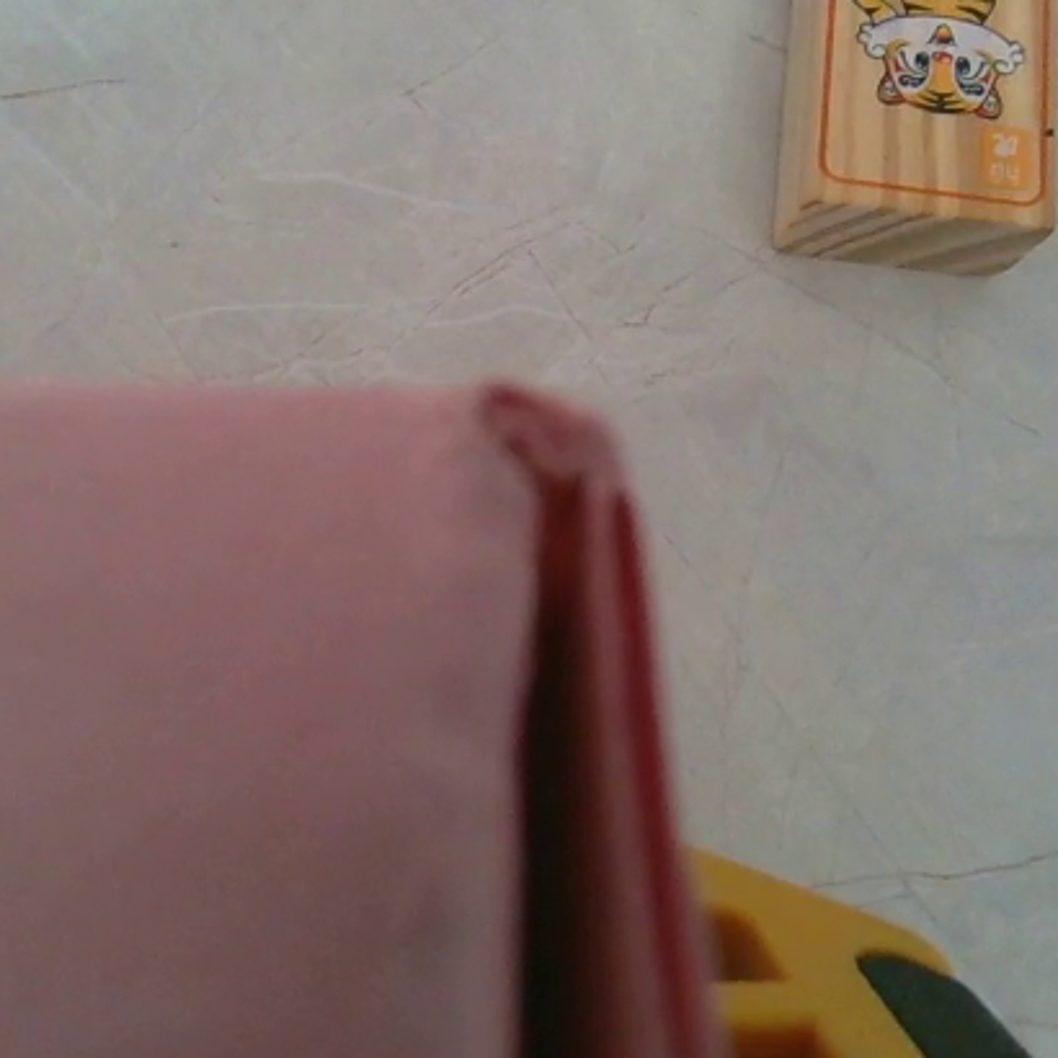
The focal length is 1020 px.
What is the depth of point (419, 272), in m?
0.131
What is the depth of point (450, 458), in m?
0.128
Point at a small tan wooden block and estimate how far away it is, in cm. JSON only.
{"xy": [922, 45], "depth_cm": 12.1}
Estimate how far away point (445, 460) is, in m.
0.127
